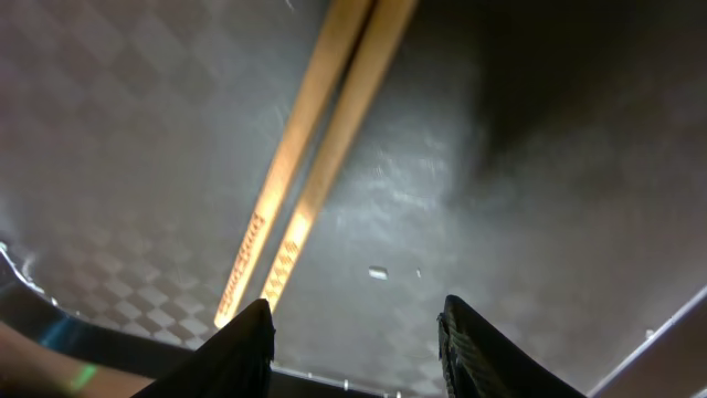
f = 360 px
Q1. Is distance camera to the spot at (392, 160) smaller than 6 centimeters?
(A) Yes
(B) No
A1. (B)

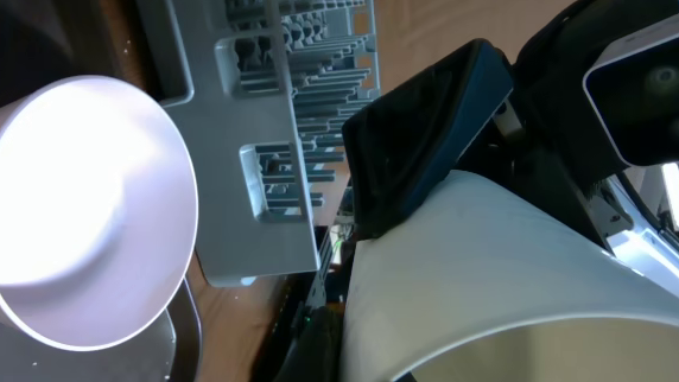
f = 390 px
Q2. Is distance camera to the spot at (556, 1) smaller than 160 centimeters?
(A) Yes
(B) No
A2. (A)

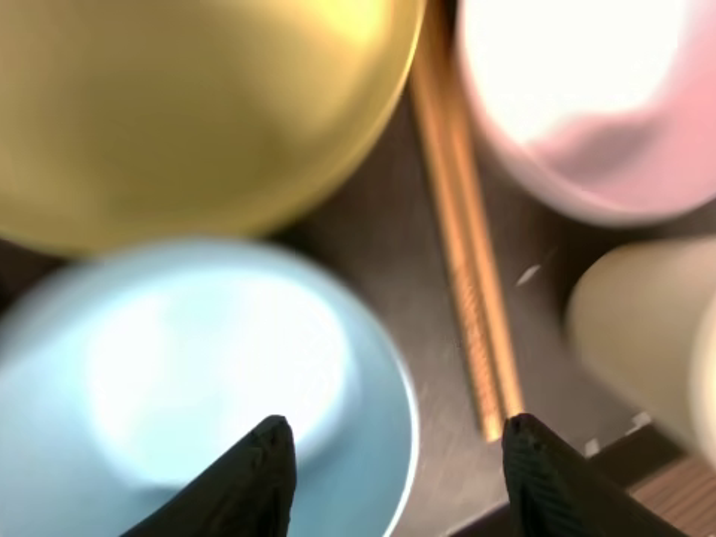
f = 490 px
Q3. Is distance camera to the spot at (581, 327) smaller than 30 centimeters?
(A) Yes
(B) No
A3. (A)

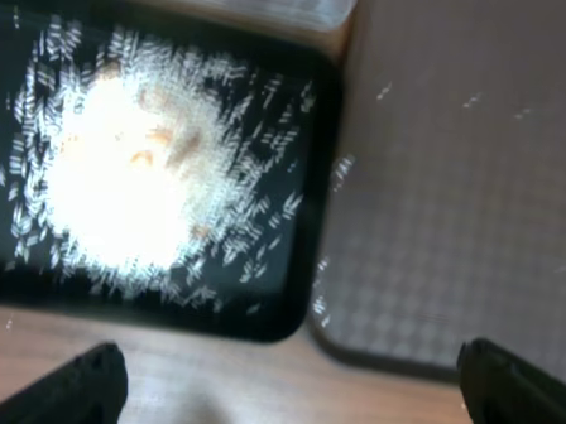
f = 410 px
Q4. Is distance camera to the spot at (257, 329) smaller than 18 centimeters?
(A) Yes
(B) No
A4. (B)

